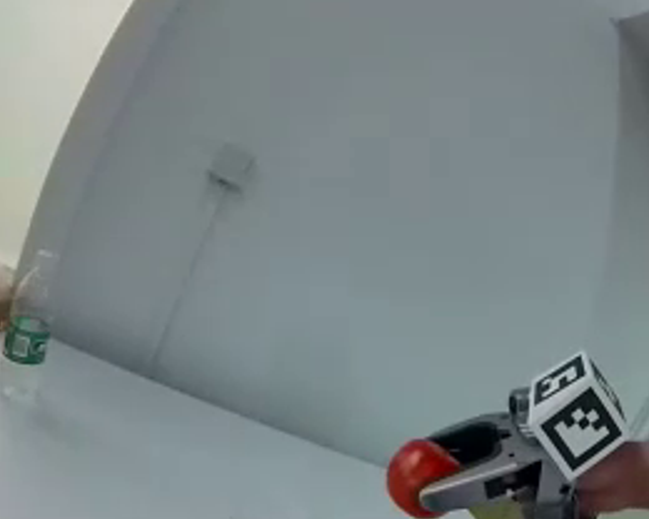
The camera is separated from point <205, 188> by 32.4 in.
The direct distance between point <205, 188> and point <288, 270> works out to 10.1 in.
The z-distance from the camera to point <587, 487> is 9.6 in.
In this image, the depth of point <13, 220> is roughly 35.7 in.
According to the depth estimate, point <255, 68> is 32.8 in from the camera.
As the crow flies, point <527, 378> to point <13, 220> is 63.3 in.
